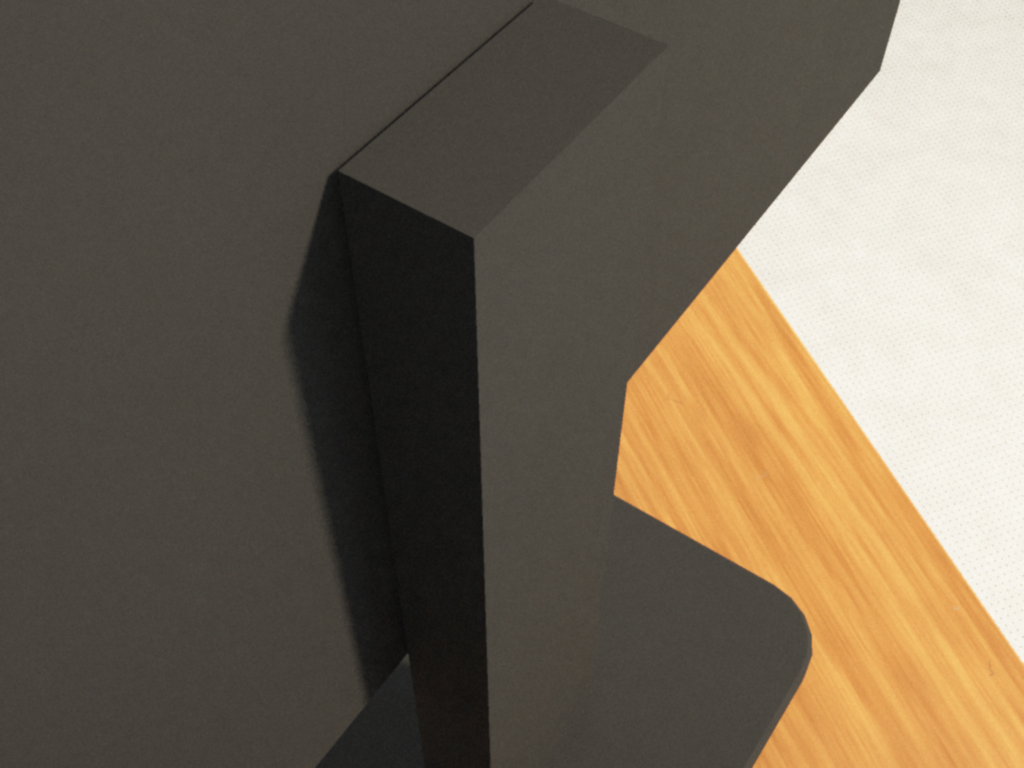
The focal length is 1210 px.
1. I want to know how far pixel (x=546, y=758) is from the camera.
Pixel (x=546, y=758) appears at a camera distance of 387 millimetres.
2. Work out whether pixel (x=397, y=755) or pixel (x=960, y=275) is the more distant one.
Checking pixel (x=397, y=755) against pixel (x=960, y=275), the farther from the camera turns out to be pixel (x=960, y=275).
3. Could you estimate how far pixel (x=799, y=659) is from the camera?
Pixel (x=799, y=659) sits 424 millimetres from the camera.
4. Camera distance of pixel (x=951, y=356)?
Pixel (x=951, y=356) is at a depth of 1616 millimetres.
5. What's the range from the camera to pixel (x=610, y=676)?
The distance from the camera to pixel (x=610, y=676) is 419 millimetres.
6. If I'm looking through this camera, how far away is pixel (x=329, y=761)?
Looking through the camera, pixel (x=329, y=761) is about 400 millimetres away.
